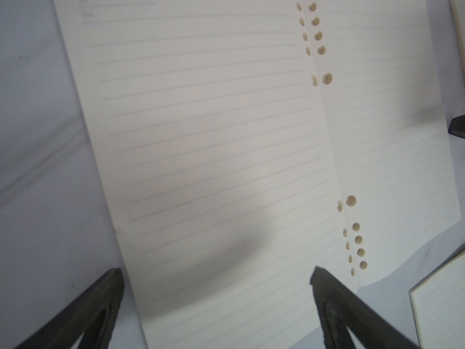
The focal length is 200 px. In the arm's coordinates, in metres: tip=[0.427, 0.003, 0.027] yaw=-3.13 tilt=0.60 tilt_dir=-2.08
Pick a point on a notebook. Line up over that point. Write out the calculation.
Notebook: at (214, 136)
Where the gripper would land: (209, 266)
Error right in the picture: about 0.003 m
Error up in the picture: about 0.070 m
Picture right, in the arm's axes = (cos(yaw), sin(yaw)) = (cos(-3.13), sin(-3.13)) = (-1.000, -0.012)
Picture up, in the arm's axes = (-sin(yaw), cos(yaw)) = (0.012, -1.000)
Move = error right * picture right + error up * picture up = 0.003 * (-1.000, -0.012) + 0.070 * (0.012, -1.000) = (-0.002, -0.070) m
Goal = tip + move = (0.427, 0.003) + (-0.002, -0.070) = (0.425, -0.067) m
Distance to move = sqrt((-0.002)^2 + (-0.070)^2) = 0.070 m
Lined up to begin with (within 0.02 m)? 0.070 >= 0.02, so no
